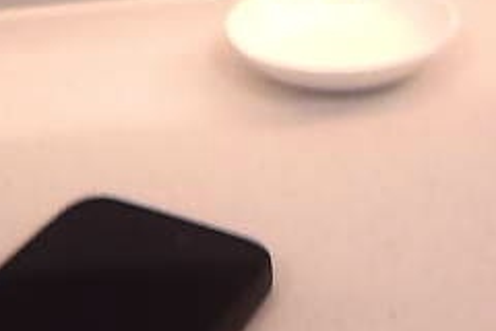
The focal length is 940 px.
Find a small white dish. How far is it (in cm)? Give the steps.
Location: (325, 29)
Endpoints: (228, 32), (455, 32)
Apparent span = 455 - 228 = 227 px
Real span ~ 9.9 cm
Depth = focal length * real span / apparent span = 940 * 9.9 / 227 = 41.0 cm
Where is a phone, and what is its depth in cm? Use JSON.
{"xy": [118, 307], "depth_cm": 28.5}
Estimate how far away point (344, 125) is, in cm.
38.4
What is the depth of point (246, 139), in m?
0.38
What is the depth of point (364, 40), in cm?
43.8
